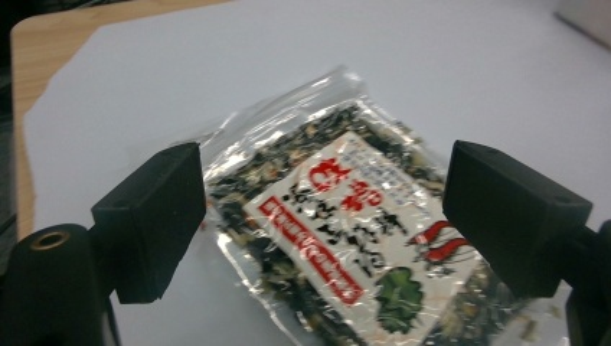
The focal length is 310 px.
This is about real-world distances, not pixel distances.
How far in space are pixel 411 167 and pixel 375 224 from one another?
0.185 ft

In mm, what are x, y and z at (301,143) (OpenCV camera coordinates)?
(-1, -21, 225)

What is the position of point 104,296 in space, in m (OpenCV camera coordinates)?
(-0.036, 0.022, 0.056)

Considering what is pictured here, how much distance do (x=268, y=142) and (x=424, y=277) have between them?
133mm

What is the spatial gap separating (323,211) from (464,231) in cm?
10.7

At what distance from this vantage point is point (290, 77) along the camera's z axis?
283 millimetres

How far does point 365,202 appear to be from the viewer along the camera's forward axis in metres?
0.198

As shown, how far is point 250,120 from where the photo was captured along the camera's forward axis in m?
0.242

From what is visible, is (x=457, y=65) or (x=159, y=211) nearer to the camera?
(x=159, y=211)

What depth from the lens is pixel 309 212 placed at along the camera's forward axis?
0.191 metres

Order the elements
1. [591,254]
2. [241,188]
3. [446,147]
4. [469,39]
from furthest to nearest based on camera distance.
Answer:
[469,39] > [446,147] > [241,188] > [591,254]

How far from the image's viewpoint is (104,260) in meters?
0.069

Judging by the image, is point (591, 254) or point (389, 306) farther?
point (389, 306)

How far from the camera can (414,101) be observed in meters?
0.277

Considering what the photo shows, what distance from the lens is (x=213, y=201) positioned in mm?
194

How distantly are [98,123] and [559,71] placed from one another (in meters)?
0.436

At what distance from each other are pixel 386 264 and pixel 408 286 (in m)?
0.016

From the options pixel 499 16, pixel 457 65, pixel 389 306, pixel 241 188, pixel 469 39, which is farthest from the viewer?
pixel 499 16

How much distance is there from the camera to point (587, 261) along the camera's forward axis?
0.199 ft

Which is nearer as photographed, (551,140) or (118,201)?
(118,201)

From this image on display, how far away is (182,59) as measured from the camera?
286 mm

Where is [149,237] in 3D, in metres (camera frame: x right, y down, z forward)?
(-0.035, 0.015, 0.071)

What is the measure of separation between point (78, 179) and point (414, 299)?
0.222 meters
